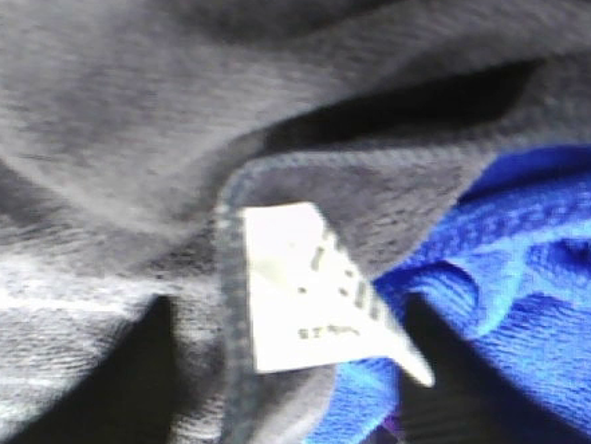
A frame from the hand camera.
- Find any towel. Give the pixel, then the depth in millimetres.
- (101, 77), 100 millimetres
- Tell me whether the surface at (425, 366) is closer to the camera than the surface at (552, 187). (yes/no)
- yes
- Does this frame include the tag? (yes/no)
- yes
- Tell me the distance between the camera and the surface at (338, 327). Reply in plain English.
- Around 103 millimetres.
